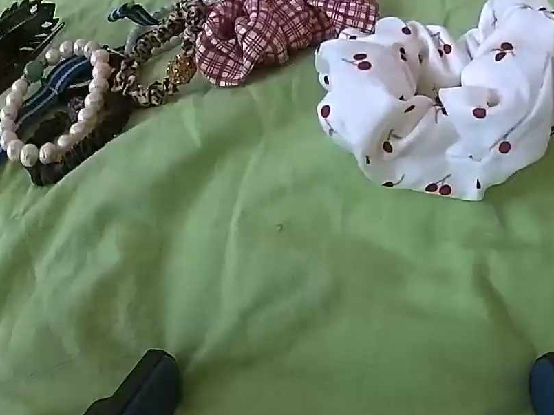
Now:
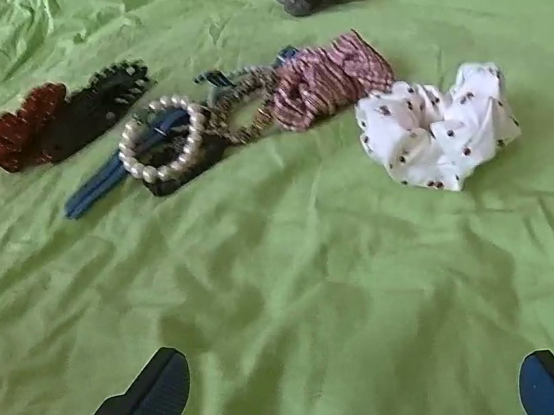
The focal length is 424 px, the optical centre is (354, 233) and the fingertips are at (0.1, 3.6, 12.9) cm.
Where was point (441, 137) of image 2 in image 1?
[458, 116]
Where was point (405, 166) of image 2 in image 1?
[390, 159]
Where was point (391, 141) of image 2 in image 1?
[370, 115]
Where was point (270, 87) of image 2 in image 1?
[194, 22]
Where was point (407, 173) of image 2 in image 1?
[393, 170]
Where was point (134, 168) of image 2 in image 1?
[10, 147]
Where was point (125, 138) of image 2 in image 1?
[7, 103]
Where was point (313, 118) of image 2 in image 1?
[253, 67]
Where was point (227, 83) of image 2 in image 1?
[150, 20]
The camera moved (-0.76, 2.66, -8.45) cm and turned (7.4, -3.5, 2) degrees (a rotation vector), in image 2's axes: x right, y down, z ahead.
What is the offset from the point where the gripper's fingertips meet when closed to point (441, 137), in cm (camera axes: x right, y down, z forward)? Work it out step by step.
In image 1: (458, 116)
Lens distortion: small
With the camera's turn undone = (458, 116) rotated by (-7.4, 3.5, -2) degrees = (479, 168)
Disparity in x = 479 - 441 = 38 px
Pixels from centre = 479 - 354 = 125 px
Depth = (focal length × move right - pixels from centre × move ahead) / disparity = (424 × (-0.76) - 125 × (-8.45)) / 38 = (-322.24 - (-1056.25)) / 38 = 734.01 / 38 = 19.3 cm
Right of the camera ≈ 4.1 cm
Down from the camera ≈ -4.5 cm
Offset = (right, down, depth) - fingertips = (4.1, -4.5, 19.3) - (0.1, 3.6, 12.9) = (4.0, -8.1, 6.4) cm
If I closed now, would that point be between the fingertips? no
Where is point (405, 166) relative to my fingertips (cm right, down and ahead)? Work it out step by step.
In image 1: (390, 159)
Lens distortion: small
With the camera's turn undone = (390, 159) rotated by (-7.4, 3.5, -2) degrees = (414, 213)
Disparity in y = 213 - 166 = 47 px
Pixels from centre = 213 - 233 = -20 px
Depth = (focal length × move down - pixels from centre × move ahead) / disparity = (424 × 2.66 - (-20) × (-8.45)) / 47 = (1127.84 - 169) / 47 = 958.84 / 47 = 20.4 cm
Right of the camera = (x - centre x) × depth / focal length = (405 - 354) × 20.4 / 424 = 2.5 cm
Down from the camera = (y - centre y) × depth / focal length = (166 - 233) × 20.4 / 424 = -3.2 cm
Offset = (right, down, depth) - fingertips = (2.5, -3.2, 20.4) - (0.1, 3.6, 12.9) = (2.4, -6.8, 7.5) cm
If I closed now, would that point be between the fingertips? no
